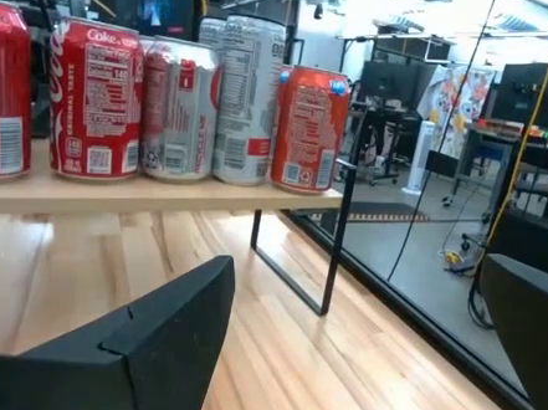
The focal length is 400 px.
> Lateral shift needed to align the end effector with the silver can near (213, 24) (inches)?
4.8 inches left.
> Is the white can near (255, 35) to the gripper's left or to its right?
Left.
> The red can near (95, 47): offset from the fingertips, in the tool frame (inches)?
7.2 inches left, 2.2 inches up and 8.7 inches forward.
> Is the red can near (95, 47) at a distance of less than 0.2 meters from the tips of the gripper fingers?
No.
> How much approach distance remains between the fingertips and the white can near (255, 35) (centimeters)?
28.7 centimeters.
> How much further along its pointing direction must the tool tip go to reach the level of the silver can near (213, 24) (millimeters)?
329 millimeters.
